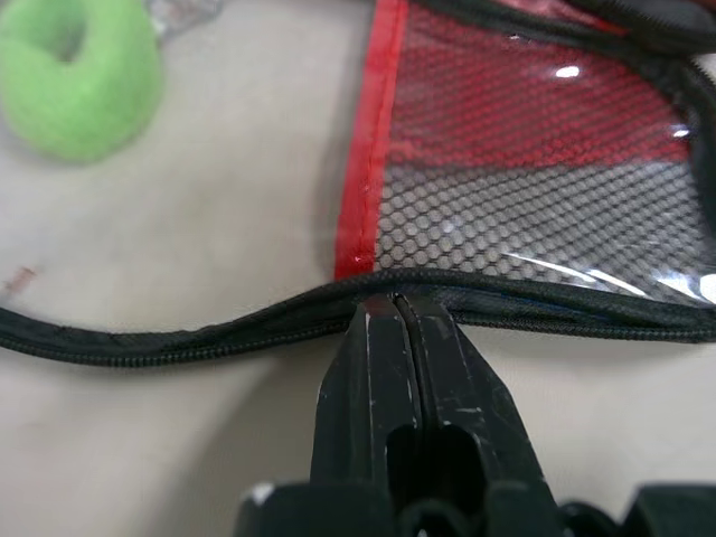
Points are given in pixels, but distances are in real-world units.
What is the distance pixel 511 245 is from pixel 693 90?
0.098 metres

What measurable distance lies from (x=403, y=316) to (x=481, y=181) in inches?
2.54

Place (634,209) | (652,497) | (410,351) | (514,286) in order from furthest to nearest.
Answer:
(634,209) > (514,286) > (410,351) > (652,497)

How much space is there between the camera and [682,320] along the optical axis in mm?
110

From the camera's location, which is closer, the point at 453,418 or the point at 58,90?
the point at 453,418

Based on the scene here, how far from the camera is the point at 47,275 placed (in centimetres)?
12.4

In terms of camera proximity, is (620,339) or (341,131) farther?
(341,131)

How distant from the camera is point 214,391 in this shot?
4.21 inches

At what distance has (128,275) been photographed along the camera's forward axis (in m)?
0.123

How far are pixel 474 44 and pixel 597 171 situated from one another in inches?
2.56

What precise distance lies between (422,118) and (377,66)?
0.091ft

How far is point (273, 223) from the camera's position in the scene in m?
0.132

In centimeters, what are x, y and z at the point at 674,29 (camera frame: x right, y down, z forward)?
(10.7, -8.2, 14.8)

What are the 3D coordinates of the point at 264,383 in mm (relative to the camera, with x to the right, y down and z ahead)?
(-22, 27, 107)

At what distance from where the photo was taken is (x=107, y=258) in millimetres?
126

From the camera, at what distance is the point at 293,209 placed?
0.437 feet

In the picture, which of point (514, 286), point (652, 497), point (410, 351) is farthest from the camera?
point (514, 286)

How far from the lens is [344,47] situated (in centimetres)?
16.8

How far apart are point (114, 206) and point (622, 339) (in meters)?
0.148

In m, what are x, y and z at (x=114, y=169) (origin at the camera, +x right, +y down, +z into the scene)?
(-0.079, -0.033, 0.143)

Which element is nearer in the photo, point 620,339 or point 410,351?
point 410,351

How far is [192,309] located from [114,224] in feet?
0.134

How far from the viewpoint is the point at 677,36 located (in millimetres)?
149
